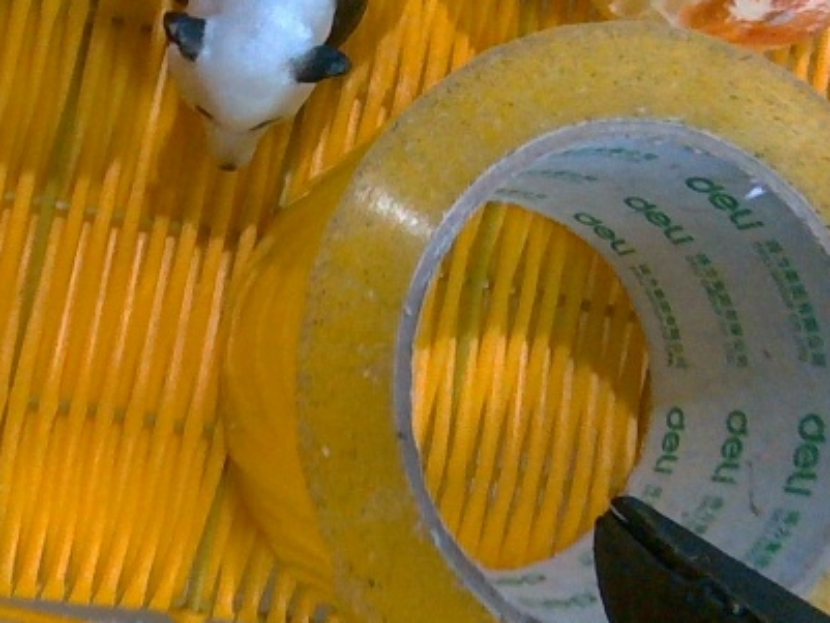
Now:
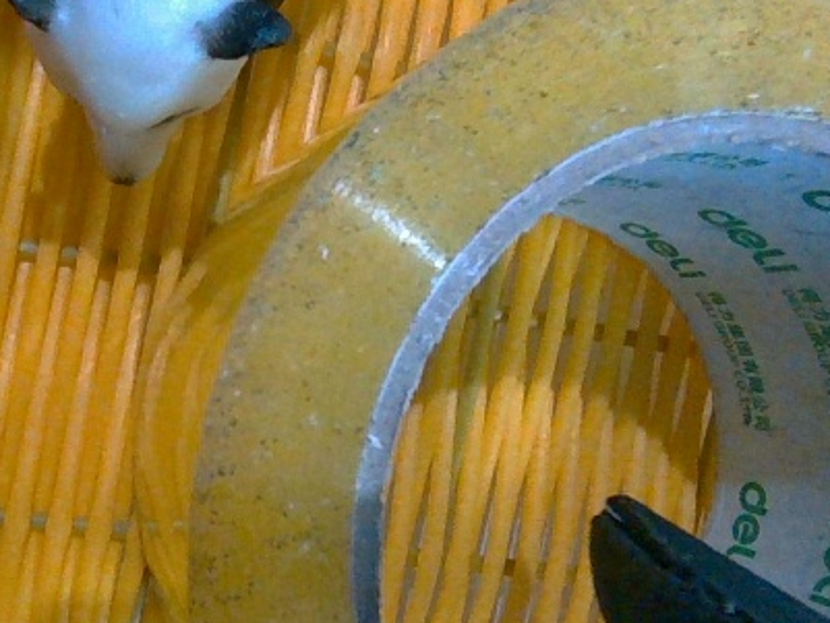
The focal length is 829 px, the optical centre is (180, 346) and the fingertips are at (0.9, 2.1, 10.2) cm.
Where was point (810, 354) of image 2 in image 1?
[707, 304]
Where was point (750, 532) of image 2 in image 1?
[673, 444]
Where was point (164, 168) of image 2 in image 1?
[245, 166]
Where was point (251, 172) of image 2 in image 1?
[306, 172]
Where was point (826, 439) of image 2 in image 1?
[721, 367]
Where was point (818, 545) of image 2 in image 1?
[717, 442]
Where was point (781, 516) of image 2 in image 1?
[693, 427]
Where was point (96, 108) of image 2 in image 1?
[218, 114]
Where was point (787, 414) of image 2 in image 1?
[696, 353]
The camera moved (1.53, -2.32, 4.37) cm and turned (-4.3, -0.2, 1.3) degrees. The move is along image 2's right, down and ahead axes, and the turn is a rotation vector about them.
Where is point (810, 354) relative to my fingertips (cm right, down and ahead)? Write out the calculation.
Match in image 1: (707, 304)
Lens distortion: small
Without the rotation = (707, 304) rotated by (4.3, 0.2, -1.3) degrees = (713, 229)
Parallax in y = 229 - 354 = -125 px
Pixels from centre = 229 - 346 = -117 px
Depth = (focal length · move down - pixels from centre · move ahead) / parallax = (829 · (-2.32) - (-117) · 4.37) / (-125) = (-1923.28 - (-511.29)) / (-125) = -1411.99 / (-125) = 11.3 cm
Right of the camera = (x - centre x) · depth / focal length = (810 - 180) · 11.3 / 829 = 8.6 cm
Down from the camera = (y - centre y) · depth / focal length = (354 - 346) · 11.3 / 829 = 0.1 cm
Offset = (right, down, depth) - fingertips = (8.6, 0.1, 11.3) - (0.9, 2.1, 10.2) = (7.7, -2.0, 1.1) cm
If I closed now, would that point be between the fingertips? no
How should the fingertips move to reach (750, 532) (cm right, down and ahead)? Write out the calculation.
Match in image 1: (673, 444)
Lens distortion: small
Without the rotation = (673, 444) rotated by (4.3, 0.2, -1.3) degrees = (676, 370)
Parallax in y = 370 - 532 = -162 px
Pixels from centre = 370 - 346 = 24 px
Depth = (focal length · move down - pixels from centre · move ahead) / parallax = (829 · (-2.32) - 24 · 4.37) / (-162) = (-1923.28 - 104.88) / (-162) = -2028.16 / (-162) = 12.5 cm
Right of the camera = (x - centre x) · depth / focal length = (750 - 180) · 12.5 / 829 = 8.6 cm
Down from the camera = (y - centre y) · depth / focal length = (532 - 346) · 12.5 / 829 = 2.8 cm
Offset = (right, down, depth) - fingertips = (8.6, 2.8, 12.5) - (0.9, 2.1, 10.2) = (7.7, 0.7, 2.3) cm
If I closed now, would that point be between the fingertips? no
